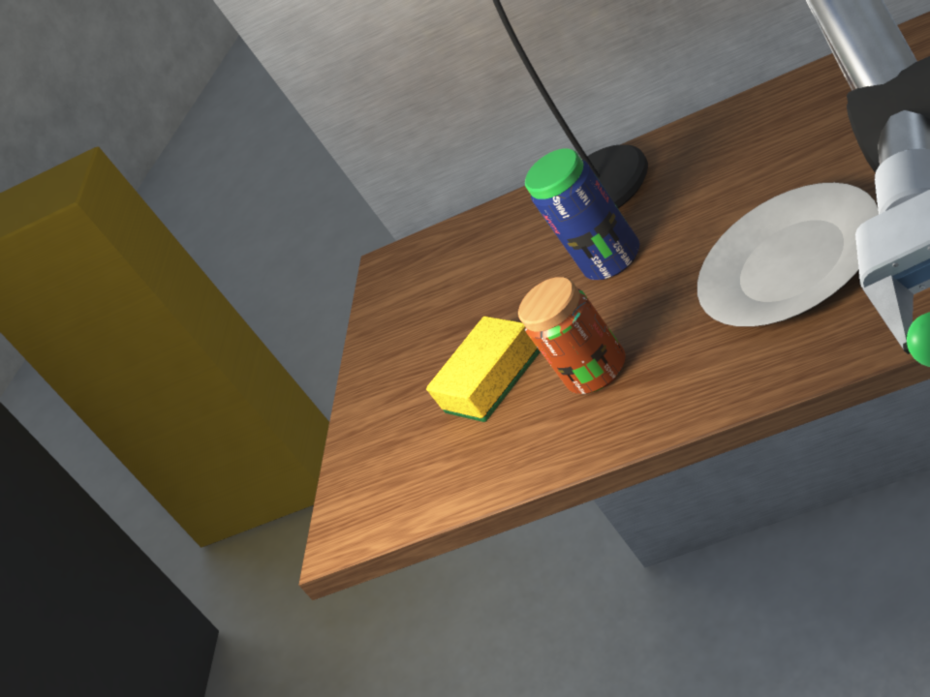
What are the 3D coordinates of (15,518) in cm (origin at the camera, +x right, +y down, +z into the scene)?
(-67.4, 25.5, 321.7)

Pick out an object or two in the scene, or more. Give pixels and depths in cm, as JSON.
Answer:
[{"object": "jar", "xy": [581, 214], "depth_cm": 225.9}, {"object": "plate", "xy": [785, 255], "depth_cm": 217.1}]

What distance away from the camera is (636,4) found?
8.252ft

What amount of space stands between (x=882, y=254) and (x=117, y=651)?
1.853 metres

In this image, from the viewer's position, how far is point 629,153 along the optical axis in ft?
8.002

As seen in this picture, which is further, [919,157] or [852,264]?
[852,264]

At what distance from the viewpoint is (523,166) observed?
2.682 metres

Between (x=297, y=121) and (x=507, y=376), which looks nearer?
(x=507, y=376)

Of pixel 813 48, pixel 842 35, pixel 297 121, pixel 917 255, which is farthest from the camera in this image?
pixel 297 121

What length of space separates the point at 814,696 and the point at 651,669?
27.6 cm

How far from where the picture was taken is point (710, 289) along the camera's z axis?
218.2 cm

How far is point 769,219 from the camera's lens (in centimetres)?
221.7

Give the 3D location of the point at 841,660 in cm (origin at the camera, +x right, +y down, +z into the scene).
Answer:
(49.3, 40.9, 280.8)

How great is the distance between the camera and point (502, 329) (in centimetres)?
228.4

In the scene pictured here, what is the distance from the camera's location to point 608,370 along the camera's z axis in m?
2.171

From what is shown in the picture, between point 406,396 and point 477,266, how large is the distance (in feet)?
0.658

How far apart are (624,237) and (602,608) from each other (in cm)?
97.2

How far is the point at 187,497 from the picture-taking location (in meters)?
3.720
